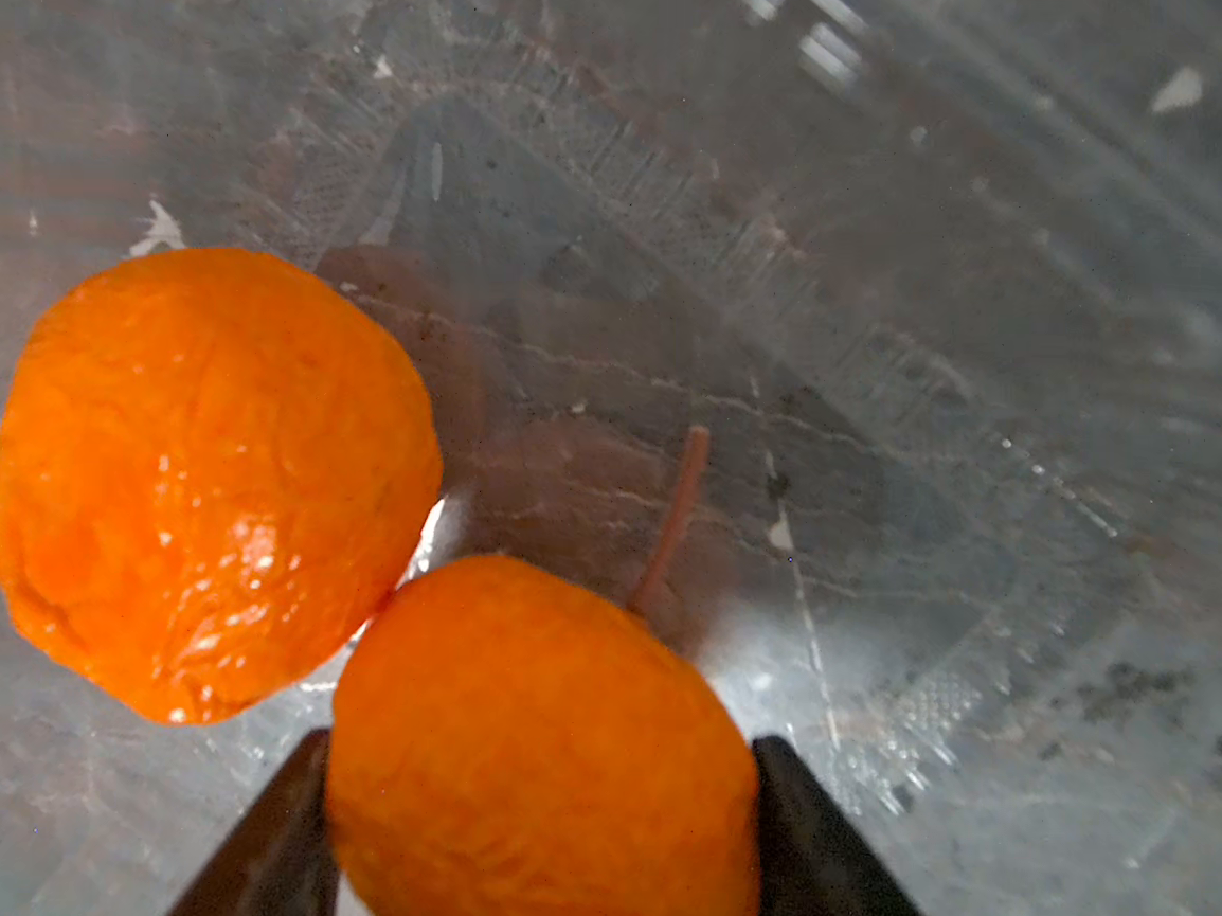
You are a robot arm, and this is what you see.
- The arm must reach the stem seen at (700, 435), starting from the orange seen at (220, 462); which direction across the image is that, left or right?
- Right.
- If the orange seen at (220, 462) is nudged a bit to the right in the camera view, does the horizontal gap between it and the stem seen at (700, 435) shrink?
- Yes.
